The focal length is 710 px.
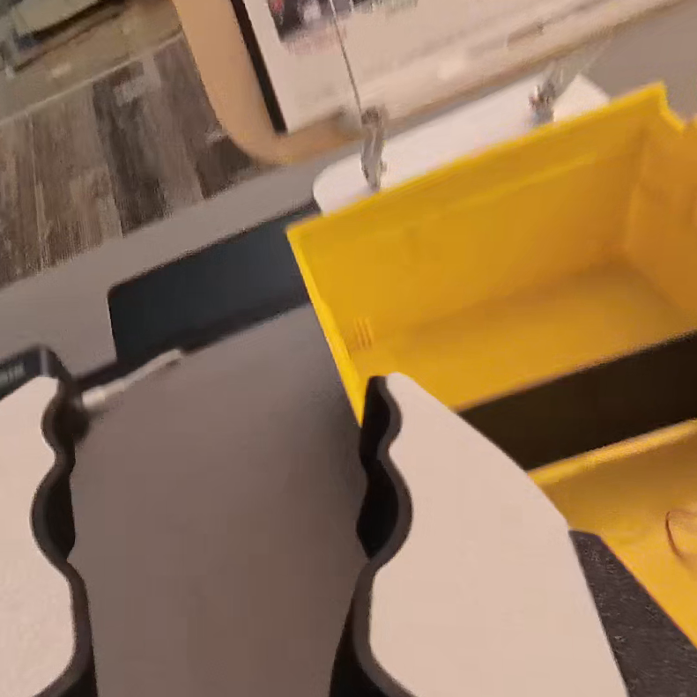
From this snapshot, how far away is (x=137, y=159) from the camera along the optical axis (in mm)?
2211

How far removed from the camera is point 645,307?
0.465 m

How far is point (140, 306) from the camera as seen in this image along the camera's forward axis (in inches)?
22.41

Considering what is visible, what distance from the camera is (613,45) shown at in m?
0.659

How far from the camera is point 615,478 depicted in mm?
393

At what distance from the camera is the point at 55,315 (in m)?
0.586

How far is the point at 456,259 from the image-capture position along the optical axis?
1.510ft

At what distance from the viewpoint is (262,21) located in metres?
0.392

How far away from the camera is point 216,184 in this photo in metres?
1.996
